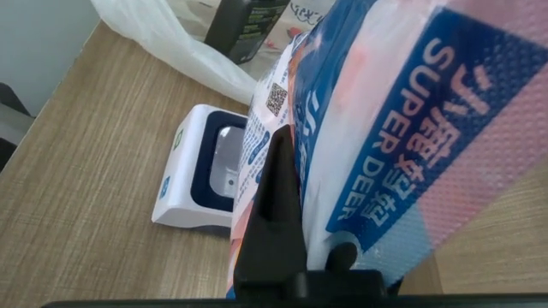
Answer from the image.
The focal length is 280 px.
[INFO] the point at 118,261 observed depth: 20.3 centimetres
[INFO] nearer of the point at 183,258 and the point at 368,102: the point at 368,102
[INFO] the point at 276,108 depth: 12.7 centimetres
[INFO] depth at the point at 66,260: 18.8 centimetres
